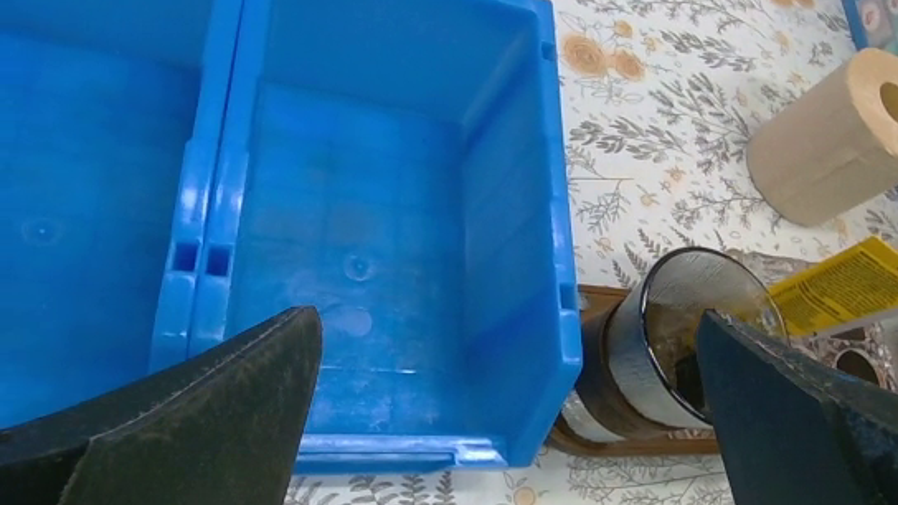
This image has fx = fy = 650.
Prompt: How far do I shift left or right to line up with the blue bin seen at <390, 197>, in mm? Roughly is fine.
Response: Left by 75 mm.

Prompt: what's the forward distance to the blue bin seen at <390, 197> from the fingertips along the approach axis
In mm, please. Roughly is fine.
Response: 191 mm.

